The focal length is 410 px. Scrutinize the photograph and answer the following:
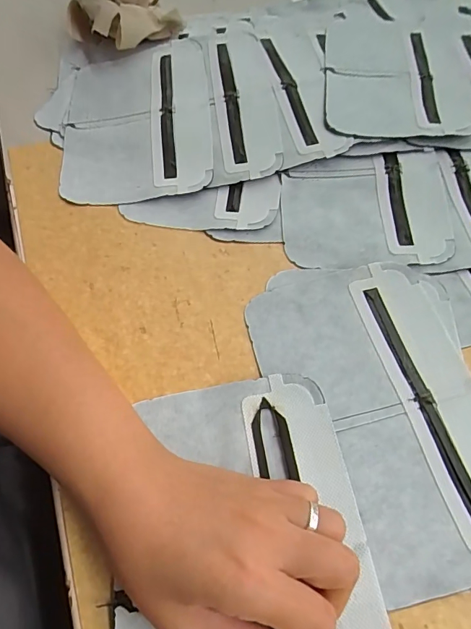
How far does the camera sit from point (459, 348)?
27.2cm

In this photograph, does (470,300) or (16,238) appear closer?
(470,300)

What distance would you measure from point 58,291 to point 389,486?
0.827 feet

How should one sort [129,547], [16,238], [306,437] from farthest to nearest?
[16,238] > [306,437] > [129,547]

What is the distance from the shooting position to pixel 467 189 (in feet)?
1.09

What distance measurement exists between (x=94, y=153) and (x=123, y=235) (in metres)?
0.10

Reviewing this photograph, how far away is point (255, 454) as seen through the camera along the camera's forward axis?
0.789ft

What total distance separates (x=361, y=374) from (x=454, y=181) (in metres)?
0.19

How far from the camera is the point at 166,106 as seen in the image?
360 millimetres

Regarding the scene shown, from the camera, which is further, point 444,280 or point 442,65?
point 442,65

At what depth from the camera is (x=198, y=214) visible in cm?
33.0

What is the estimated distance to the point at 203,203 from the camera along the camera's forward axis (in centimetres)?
33.3

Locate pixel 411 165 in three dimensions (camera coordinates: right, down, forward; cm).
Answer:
(14.4, -12.2, 33.5)

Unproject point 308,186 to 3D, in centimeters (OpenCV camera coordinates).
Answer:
(6.0, -10.5, 33.6)

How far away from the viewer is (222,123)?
35.5cm

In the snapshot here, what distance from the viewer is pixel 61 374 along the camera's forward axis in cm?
21.6

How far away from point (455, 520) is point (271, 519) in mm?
112

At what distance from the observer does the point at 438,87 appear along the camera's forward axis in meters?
0.37

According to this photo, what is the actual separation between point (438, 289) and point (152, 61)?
1.100ft

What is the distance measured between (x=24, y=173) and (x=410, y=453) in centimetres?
36.3

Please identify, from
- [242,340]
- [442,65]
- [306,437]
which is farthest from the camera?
[442,65]

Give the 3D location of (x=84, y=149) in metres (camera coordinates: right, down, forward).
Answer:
(-0.134, -0.147, 0.363)

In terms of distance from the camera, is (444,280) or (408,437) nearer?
(408,437)
